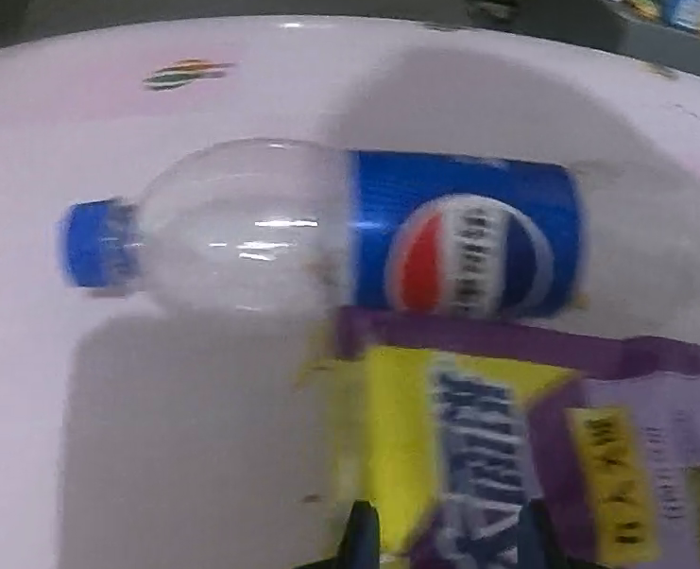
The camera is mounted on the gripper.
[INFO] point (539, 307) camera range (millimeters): 193
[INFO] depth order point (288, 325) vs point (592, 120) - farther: point (592, 120)
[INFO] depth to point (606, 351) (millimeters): 176
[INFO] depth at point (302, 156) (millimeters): 190
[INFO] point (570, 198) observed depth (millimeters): 184
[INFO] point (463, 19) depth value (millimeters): 1791
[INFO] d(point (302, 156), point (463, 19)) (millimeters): 1854
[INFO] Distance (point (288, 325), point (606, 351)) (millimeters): 114
